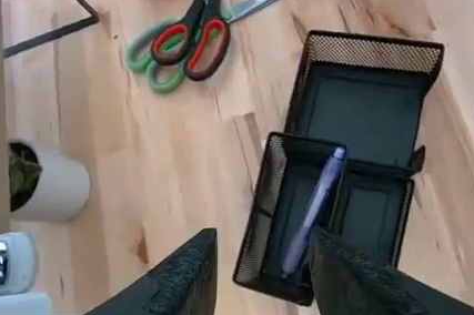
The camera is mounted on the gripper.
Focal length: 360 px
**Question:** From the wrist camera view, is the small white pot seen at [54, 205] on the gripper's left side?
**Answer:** Yes.

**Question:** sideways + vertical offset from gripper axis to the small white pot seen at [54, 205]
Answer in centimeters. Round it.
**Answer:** left by 18 / down by 8

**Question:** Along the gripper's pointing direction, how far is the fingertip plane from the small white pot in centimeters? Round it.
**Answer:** 22

